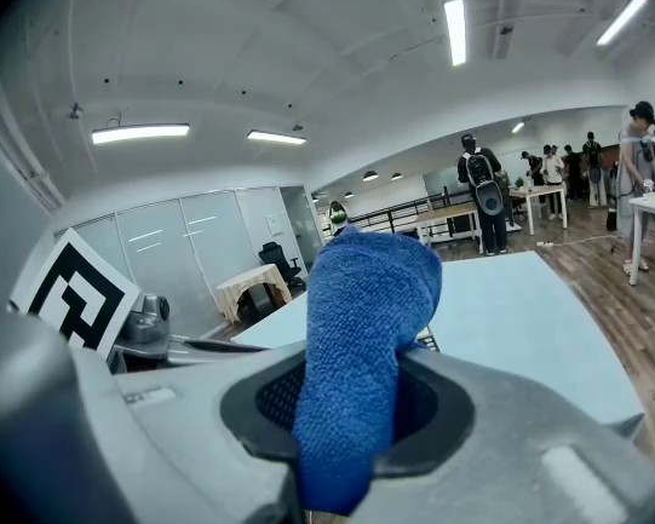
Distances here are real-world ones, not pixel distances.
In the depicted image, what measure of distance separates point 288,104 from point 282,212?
2324mm

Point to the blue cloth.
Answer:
[368,314]

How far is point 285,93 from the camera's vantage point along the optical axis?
256.7 cm

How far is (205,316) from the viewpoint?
9.211 feet

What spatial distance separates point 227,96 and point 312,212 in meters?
3.259

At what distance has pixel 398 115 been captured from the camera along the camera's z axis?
287.9cm

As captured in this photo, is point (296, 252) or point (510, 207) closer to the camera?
point (510, 207)

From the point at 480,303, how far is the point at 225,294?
2.728 metres

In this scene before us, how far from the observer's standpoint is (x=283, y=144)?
4.173m

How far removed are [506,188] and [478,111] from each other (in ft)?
5.071

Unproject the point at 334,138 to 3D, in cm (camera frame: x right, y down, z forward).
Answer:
(10.8, -301.3, 390.1)

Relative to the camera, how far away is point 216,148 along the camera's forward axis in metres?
3.065

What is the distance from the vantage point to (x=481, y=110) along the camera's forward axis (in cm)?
194.6

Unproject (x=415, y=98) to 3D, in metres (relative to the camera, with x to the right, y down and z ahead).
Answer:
(1.651, -3.235, 2.528)

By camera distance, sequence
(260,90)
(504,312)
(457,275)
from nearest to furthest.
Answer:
(504,312), (457,275), (260,90)

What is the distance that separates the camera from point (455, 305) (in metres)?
0.478

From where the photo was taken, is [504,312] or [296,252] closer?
[504,312]

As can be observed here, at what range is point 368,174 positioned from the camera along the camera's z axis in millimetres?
4965
